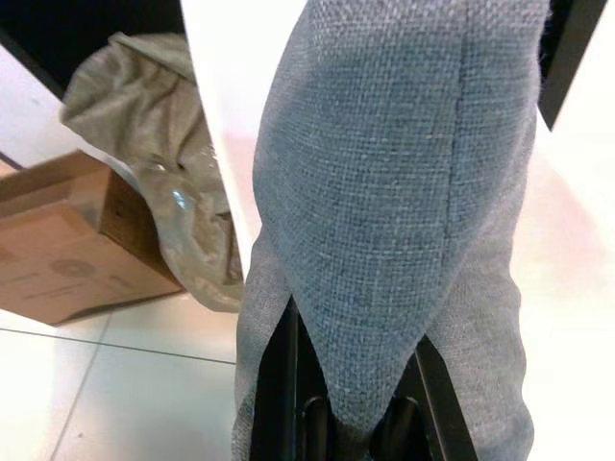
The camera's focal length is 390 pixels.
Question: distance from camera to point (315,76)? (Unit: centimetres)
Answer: 6.5

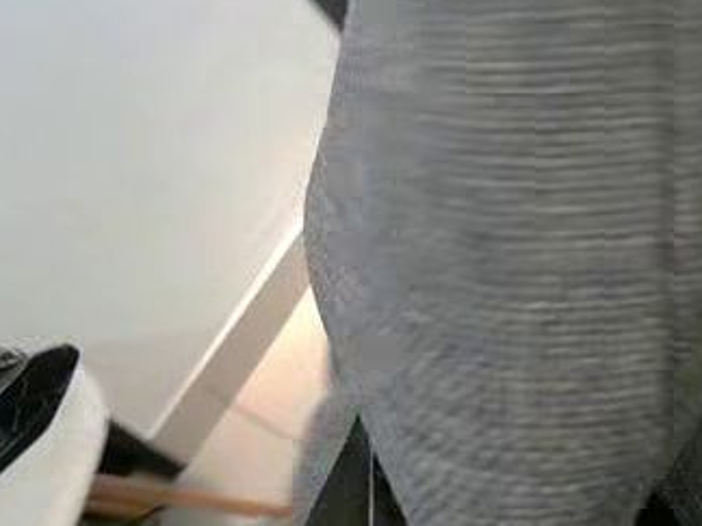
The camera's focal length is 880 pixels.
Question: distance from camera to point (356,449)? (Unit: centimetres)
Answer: 7.6

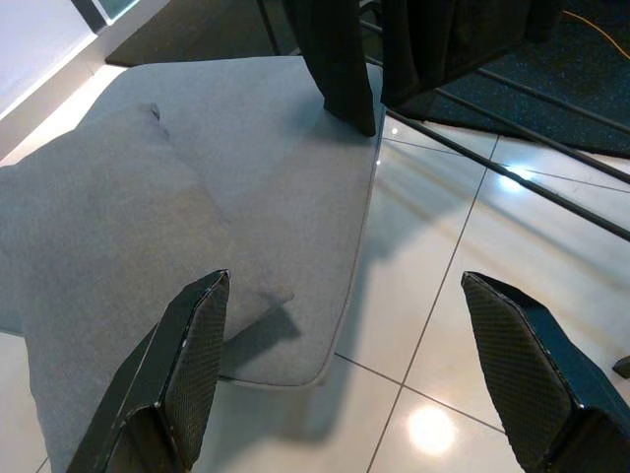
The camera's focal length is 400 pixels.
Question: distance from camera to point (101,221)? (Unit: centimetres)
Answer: 40.7

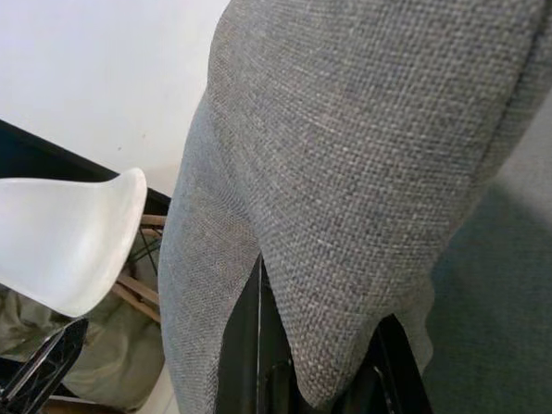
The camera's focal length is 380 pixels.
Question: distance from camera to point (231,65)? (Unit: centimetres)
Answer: 9.6

